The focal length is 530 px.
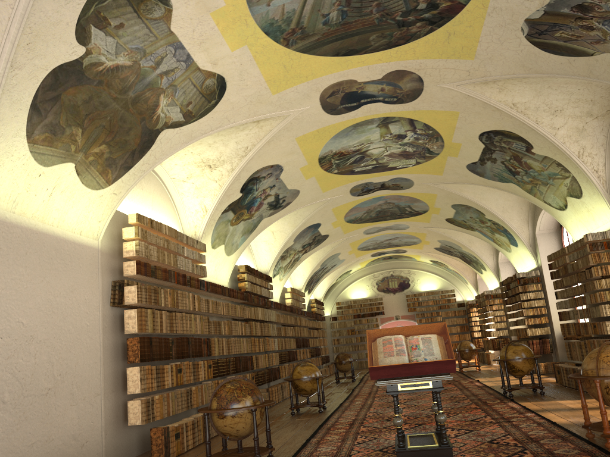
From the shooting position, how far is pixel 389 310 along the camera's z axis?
38382 millimetres

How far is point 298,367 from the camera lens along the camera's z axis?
49.4 feet

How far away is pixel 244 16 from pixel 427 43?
150 inches

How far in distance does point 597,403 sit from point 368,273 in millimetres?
27708

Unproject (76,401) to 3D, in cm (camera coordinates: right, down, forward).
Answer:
(-380, 271, 878)

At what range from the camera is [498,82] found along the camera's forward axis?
11.6 metres

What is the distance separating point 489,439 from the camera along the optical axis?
8700mm

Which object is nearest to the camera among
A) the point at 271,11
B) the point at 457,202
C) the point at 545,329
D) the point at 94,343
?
the point at 271,11

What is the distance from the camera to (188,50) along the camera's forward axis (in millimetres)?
8881

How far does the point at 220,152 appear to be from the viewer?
1327cm

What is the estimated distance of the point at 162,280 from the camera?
11.5m

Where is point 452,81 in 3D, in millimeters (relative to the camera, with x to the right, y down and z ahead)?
(3290, -3526, 11786)

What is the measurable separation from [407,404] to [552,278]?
233 inches

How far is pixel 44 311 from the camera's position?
27.2ft

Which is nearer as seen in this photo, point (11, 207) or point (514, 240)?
point (11, 207)

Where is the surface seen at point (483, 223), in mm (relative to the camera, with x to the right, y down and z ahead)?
(7593, -665, 22477)

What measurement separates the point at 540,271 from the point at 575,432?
1288cm

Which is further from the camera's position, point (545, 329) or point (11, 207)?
point (545, 329)

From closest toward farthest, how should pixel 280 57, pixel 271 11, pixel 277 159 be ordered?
pixel 271 11 < pixel 280 57 < pixel 277 159

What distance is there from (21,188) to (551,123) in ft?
37.2

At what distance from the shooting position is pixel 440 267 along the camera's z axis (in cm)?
3827

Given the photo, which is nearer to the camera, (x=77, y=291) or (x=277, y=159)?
(x=77, y=291)

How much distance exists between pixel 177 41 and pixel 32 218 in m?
3.64
